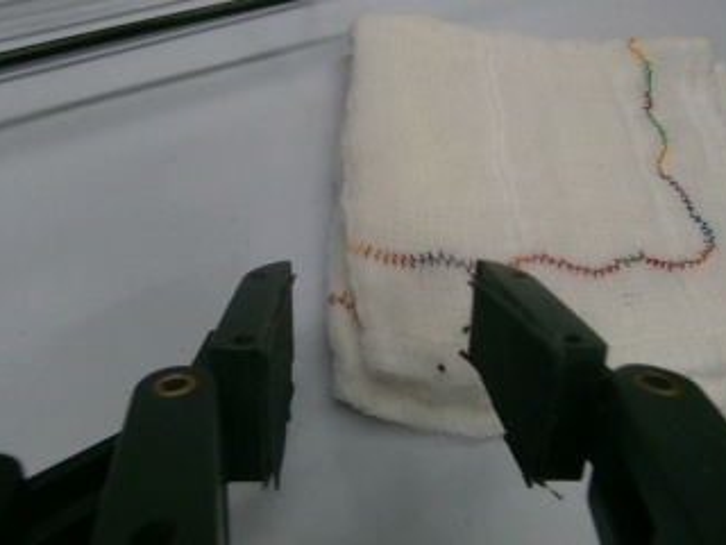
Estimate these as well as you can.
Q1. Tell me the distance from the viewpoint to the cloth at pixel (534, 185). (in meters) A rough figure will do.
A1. around 0.15m

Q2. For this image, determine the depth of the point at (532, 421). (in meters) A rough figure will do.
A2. around 0.08m

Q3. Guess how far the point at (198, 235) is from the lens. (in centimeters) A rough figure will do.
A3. around 14cm

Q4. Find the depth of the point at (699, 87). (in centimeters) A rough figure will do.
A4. around 19cm

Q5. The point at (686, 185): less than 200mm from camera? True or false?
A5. true

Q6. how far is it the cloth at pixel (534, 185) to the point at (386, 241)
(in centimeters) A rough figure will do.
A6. around 5cm

